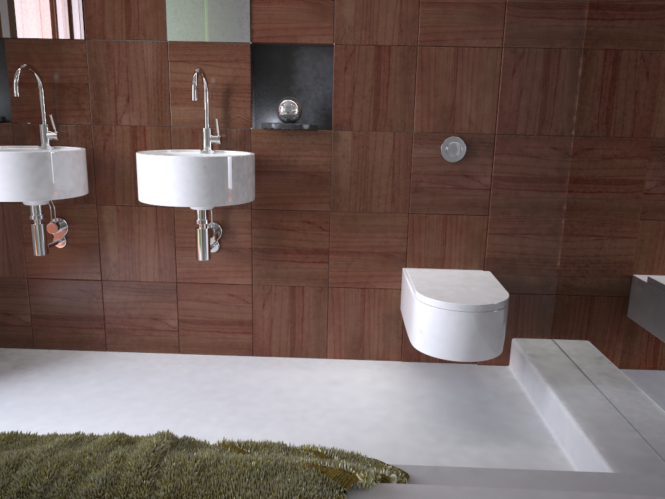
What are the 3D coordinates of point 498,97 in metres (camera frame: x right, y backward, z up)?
(0.63, -2.20, 0.58)

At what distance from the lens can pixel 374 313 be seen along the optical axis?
2401mm

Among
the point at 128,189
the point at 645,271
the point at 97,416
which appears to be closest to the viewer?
the point at 645,271

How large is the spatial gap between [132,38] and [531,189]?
164cm

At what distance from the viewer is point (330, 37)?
2.17 meters

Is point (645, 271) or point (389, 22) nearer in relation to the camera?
point (645, 271)

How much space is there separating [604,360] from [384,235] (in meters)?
0.91

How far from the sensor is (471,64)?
7.12 feet

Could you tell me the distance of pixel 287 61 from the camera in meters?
2.30

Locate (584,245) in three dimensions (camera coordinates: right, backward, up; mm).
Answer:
(909, -2081, 13)

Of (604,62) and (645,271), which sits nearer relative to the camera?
(645,271)

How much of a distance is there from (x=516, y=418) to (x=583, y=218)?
0.75 metres

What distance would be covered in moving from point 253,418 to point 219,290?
24.8 inches

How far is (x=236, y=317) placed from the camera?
2425 mm

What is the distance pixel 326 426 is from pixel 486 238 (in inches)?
38.8

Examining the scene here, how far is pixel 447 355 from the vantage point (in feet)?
6.16

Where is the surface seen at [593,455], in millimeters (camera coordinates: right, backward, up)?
(721, -1592, -568)

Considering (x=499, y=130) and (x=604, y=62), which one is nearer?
(x=604, y=62)

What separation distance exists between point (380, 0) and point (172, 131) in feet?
3.07

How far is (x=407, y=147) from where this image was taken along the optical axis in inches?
88.6

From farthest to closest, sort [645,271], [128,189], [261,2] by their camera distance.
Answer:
[128,189], [261,2], [645,271]

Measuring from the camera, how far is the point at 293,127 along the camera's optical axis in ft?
7.03

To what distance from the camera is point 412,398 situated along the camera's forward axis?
2.12m
